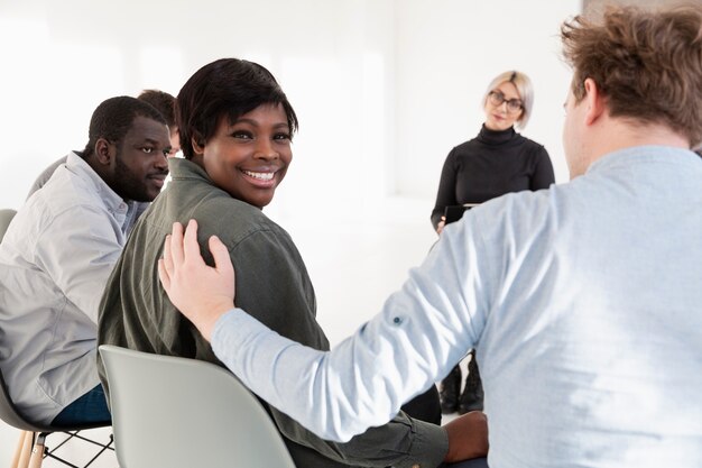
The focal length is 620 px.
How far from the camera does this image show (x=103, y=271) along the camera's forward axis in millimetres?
1670

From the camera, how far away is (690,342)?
0.73 m

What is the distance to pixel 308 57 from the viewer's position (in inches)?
306

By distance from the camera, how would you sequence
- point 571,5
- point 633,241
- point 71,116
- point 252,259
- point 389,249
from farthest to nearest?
point 571,5 > point 389,249 > point 71,116 > point 252,259 > point 633,241

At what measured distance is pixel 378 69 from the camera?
354 inches

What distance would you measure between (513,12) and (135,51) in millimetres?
4987

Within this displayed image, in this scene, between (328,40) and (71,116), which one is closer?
(71,116)

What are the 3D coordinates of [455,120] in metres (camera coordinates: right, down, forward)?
(1.50, -1.63, 8.95)

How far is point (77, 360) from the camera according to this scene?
1.78 meters

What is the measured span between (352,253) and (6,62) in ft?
10.2

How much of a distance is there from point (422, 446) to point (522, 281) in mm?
613

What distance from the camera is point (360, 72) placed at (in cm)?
869

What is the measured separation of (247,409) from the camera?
101 cm

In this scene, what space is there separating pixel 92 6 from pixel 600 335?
16.8 feet

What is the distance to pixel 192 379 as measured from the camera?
1.01m

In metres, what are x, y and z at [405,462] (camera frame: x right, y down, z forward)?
(0.11, 0.45, 1.24)

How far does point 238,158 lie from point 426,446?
0.72 meters

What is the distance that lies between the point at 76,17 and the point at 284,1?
2.94 m

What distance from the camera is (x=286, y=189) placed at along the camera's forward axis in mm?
7480

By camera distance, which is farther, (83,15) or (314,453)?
(83,15)

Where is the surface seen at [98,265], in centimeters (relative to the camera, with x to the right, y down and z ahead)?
(-68, 8, 166)

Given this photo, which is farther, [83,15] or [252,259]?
[83,15]

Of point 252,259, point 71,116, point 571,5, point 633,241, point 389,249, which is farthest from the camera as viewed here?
point 571,5
